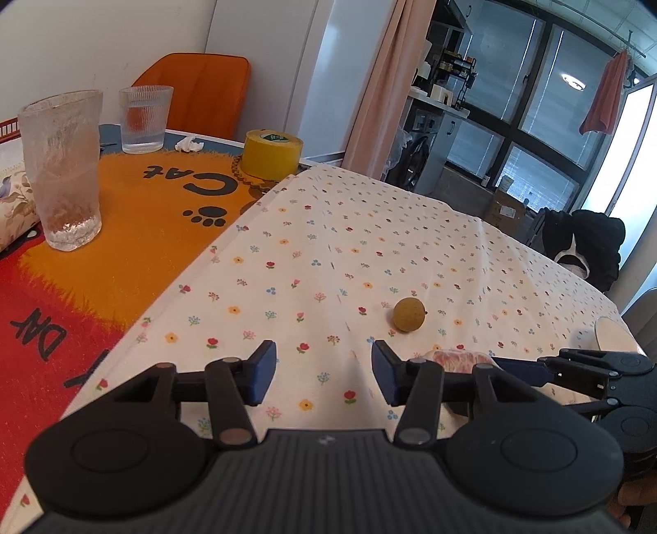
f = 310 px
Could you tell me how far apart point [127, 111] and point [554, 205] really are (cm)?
296.7
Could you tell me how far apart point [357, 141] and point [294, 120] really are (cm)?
35.8
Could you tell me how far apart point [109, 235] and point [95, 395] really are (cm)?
15.8
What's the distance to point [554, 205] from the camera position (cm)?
212.2
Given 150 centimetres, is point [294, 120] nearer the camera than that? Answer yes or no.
Yes
